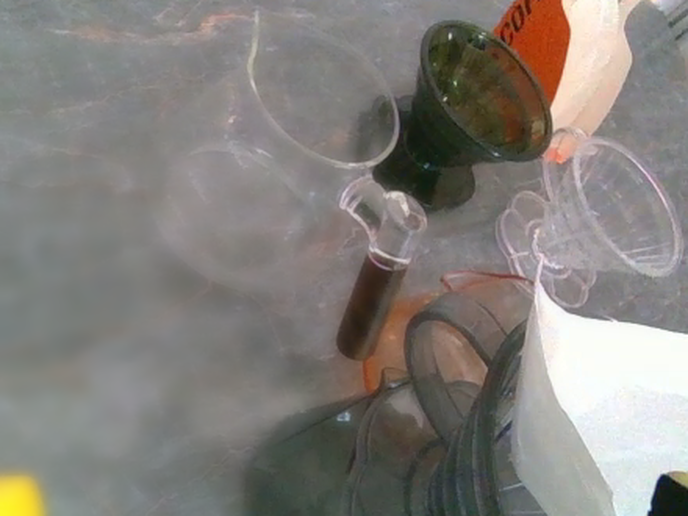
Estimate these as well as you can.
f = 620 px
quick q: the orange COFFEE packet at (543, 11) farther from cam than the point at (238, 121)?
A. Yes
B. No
A. Yes
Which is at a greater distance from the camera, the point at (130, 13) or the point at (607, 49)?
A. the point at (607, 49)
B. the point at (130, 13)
A. the point at (607, 49)
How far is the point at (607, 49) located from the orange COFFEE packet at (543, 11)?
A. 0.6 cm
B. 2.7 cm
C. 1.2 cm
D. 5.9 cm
D. 5.9 cm
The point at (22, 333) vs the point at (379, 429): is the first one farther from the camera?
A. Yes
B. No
A. Yes
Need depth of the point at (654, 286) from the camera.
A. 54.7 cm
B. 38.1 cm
A. 54.7 cm
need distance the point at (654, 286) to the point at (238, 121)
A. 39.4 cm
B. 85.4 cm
A. 39.4 cm
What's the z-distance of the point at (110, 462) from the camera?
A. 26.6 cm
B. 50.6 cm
A. 26.6 cm
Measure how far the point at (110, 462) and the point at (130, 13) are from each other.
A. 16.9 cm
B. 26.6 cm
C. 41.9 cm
B. 26.6 cm
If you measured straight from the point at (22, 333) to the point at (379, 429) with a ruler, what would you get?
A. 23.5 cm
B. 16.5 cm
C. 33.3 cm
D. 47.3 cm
B. 16.5 cm
